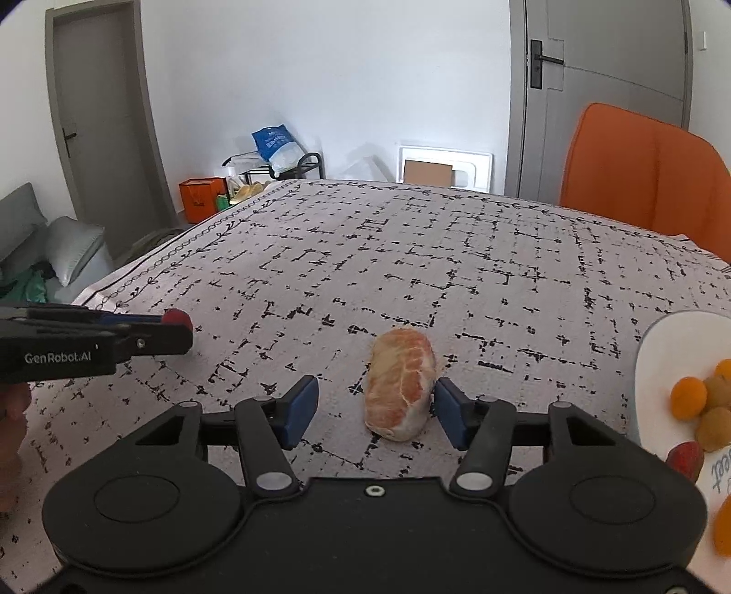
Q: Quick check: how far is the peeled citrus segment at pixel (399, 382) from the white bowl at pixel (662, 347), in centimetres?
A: 15.6 cm
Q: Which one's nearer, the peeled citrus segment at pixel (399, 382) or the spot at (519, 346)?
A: The peeled citrus segment at pixel (399, 382)
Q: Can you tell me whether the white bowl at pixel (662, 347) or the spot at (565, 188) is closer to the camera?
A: The white bowl at pixel (662, 347)
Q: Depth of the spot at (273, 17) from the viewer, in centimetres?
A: 135.8 cm
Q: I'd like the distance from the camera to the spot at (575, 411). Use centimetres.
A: 7.8 cm
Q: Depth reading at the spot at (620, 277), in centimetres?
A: 24.8 cm
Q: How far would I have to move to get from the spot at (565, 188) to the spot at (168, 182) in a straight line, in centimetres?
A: 275.4 cm
